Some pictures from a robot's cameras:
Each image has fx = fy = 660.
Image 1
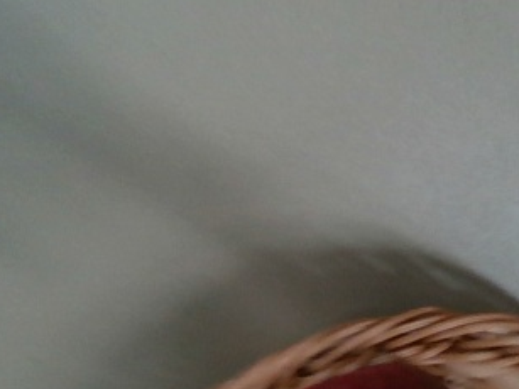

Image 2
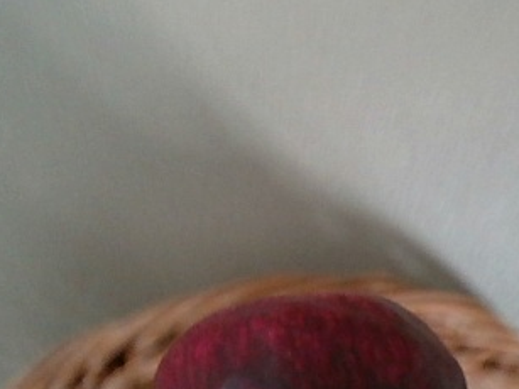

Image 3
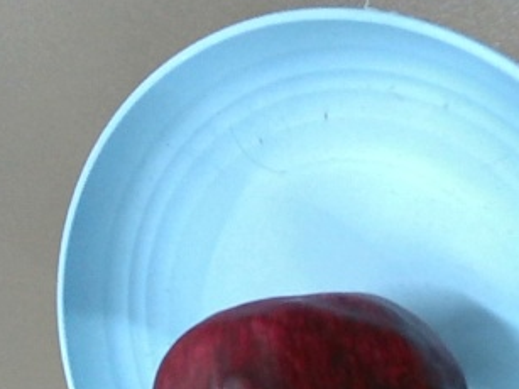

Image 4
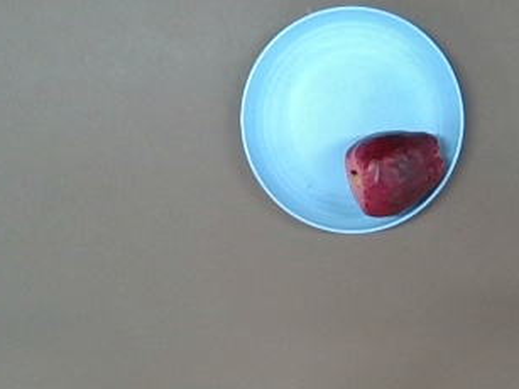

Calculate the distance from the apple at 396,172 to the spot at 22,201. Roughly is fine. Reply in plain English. It comes to 36 centimeters.
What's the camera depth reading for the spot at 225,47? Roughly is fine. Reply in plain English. 62 centimeters.
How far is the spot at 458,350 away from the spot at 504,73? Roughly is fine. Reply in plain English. Around 26 centimeters.
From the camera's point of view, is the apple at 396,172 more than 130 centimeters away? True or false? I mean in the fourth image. False.
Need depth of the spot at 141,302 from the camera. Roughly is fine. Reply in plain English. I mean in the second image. Its depth is about 24 centimeters.
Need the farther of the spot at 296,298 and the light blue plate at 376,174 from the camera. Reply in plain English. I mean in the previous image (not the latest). Farther: the light blue plate at 376,174
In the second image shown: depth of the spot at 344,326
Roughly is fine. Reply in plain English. The camera is 13 centimeters from the spot at 344,326.
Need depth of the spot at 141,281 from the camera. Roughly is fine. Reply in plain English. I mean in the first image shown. That's 28 centimeters.
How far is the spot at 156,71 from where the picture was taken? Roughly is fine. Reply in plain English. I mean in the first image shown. That's 26 centimeters.
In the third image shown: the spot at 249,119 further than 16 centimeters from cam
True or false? True.
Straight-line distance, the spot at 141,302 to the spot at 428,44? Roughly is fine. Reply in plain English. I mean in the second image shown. Best guess: 14 centimeters.
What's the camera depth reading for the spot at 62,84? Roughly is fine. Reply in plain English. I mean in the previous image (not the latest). Roughly 25 centimeters.
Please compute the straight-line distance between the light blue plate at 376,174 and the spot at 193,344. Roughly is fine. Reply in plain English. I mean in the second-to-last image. roughly 8 centimeters
